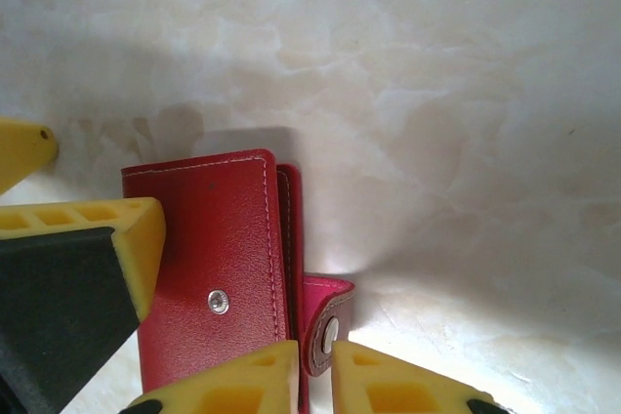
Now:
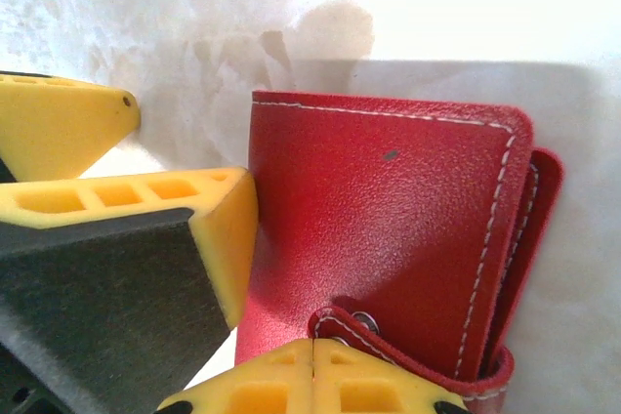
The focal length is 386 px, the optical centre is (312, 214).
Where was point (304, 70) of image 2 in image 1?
[162, 144]
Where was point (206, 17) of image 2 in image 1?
[88, 101]
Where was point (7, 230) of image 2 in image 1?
out of view
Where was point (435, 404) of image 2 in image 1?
on the gripper
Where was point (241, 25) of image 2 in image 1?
[117, 111]
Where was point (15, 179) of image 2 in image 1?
out of view
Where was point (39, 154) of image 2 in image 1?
out of view
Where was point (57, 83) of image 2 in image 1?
out of view
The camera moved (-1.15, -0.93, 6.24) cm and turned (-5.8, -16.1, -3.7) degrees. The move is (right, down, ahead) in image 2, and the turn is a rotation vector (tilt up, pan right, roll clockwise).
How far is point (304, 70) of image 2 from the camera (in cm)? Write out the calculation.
Same point in image 1: (162, 144)
Lens distortion: small
Corrected for the turn = (162, 144) rotated by (5.8, 16.1, 3.7) degrees = (281, 103)
Shift in y = 103 - 70 = 33 px
Pixels from centre = 103 - 214 = -111 px
Depth = (focal length · move down - pixels from centre · move ahead) / shift = (386 · (-0.93) - (-111) · 6.24) / 33 = (-358.98 - (-692.64)) / 33 = 333.66 / 33 = 10.1 cm
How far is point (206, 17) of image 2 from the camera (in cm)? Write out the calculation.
Same point in image 1: (88, 101)
Lens distortion: small
Corrected for the turn = (88, 101) rotated by (5.8, 16.1, 3.7) degrees = (219, 62)
Shift in y = 62 - 17 = 45 px
Pixels from centre = 62 - 214 = -152 px
Depth = (focal length · move down - pixels from centre · move ahead) / shift = (386 · (-0.93) - (-152) · 6.24) / 45 = (-358.98 - (-948.48)) / 45 = 589.5 / 45 = 13.1 cm
